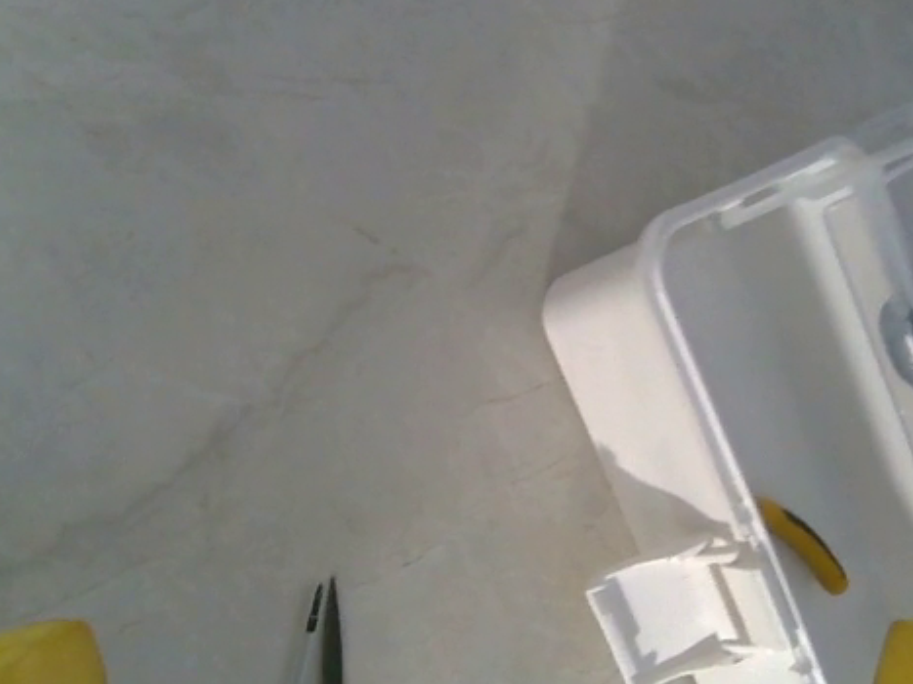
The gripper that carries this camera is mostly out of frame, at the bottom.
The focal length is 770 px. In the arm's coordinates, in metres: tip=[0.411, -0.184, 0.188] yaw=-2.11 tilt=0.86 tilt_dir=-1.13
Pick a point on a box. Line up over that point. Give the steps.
Box: pixel (622, 405)
Going straight down, the gripper lands at: (188, 597)
Offset right in the picture ≈ 0.138 m
Offset up in the picture ≈ 0.065 m
Picture right, in the arm's axes = (cos(yaw), sin(yaw)) = (cos(-2.11), sin(-2.11)) = (-0.513, -0.858)
Picture up, in the arm's axes = (-sin(yaw), cos(yaw)) = (0.858, -0.513)
Move = offset right * picture right + offset up * picture up = 0.138 * (-0.513, -0.858) + 0.065 * (0.858, -0.513) = (-0.015, -0.152) m
New position = tip + move = (0.411, -0.184) + (-0.015, -0.152) = (0.396, -0.336) m
Distance to move = sqrt((-0.015)^2 + (-0.152)^2) = 0.153 m
Already lined up (within 0.02 m)? 0.153 >= 0.02, so no
